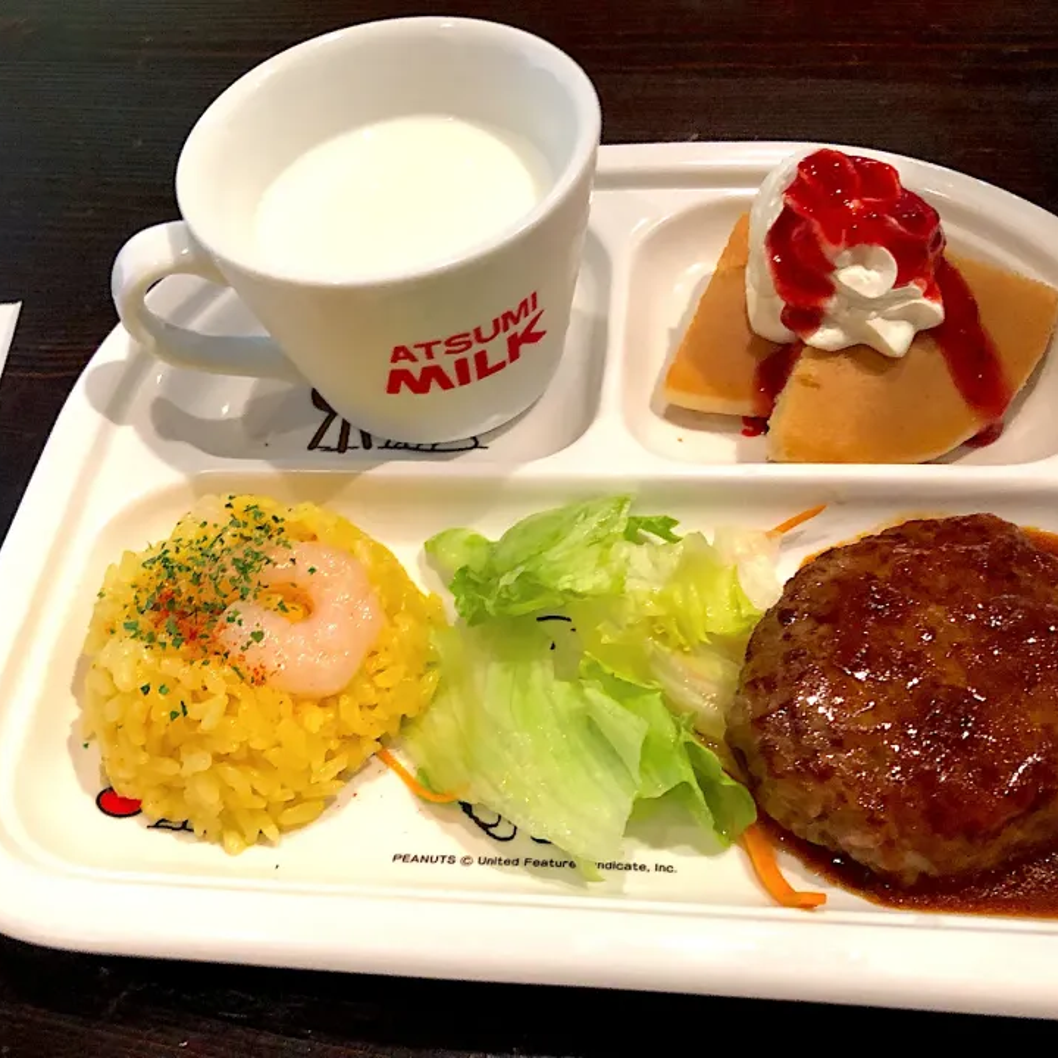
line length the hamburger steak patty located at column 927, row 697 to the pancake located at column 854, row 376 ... 9.0 cm
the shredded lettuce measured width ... 7.1 cm
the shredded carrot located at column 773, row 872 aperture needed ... 0.4 cm
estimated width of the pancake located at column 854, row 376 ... 8.5 cm
